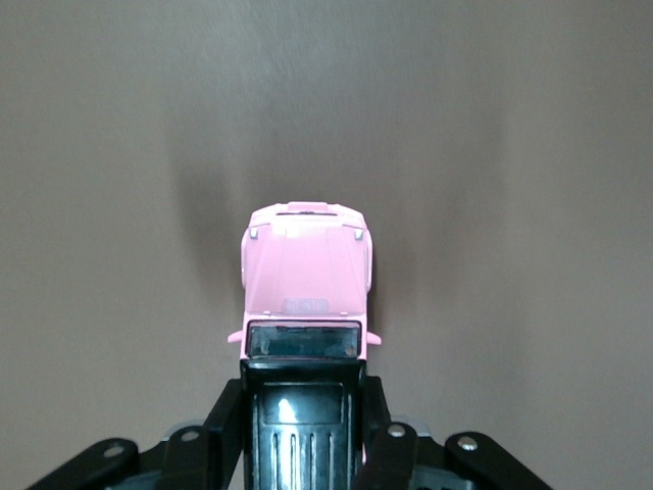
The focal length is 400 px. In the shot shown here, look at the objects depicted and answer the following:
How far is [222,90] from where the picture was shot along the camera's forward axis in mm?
164

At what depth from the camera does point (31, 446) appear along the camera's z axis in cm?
19.0

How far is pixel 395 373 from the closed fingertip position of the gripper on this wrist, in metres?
0.046

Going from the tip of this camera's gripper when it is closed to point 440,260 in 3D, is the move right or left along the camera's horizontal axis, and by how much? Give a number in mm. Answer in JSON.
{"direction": "right", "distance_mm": 59}

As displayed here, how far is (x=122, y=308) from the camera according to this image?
0.587ft

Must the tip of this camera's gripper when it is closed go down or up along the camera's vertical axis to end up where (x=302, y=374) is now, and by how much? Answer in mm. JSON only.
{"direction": "up", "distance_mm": 20}

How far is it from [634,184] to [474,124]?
0.247 feet

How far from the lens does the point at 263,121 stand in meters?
0.166

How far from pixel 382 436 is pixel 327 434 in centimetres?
2.5

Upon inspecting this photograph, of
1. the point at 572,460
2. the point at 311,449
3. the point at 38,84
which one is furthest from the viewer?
the point at 572,460

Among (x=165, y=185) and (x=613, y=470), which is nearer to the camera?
(x=165, y=185)

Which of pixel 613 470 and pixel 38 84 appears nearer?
pixel 38 84

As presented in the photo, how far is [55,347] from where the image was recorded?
18.2 centimetres

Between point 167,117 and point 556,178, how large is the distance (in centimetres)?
16.8

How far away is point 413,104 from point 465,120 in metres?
0.023

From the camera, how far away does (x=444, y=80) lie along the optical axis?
163 millimetres

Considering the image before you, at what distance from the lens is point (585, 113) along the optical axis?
16.6 cm

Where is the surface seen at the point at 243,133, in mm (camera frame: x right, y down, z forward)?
(-36, -49, 167)

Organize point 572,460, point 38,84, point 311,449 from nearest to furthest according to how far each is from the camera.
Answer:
point 311,449 < point 38,84 < point 572,460

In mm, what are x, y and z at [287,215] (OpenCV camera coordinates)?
(-16, -12, 145)

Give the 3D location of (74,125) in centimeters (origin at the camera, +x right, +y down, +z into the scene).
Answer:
(-10.8, -5.3, 16.6)

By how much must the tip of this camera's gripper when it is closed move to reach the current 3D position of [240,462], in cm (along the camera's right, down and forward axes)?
(-3.1, 3.6, 1.7)

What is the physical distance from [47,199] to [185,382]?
0.333 ft

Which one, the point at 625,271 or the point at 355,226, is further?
the point at 625,271

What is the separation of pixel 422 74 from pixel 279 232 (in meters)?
0.090

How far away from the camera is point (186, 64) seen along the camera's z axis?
0.162 m

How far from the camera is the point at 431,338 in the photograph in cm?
18.1
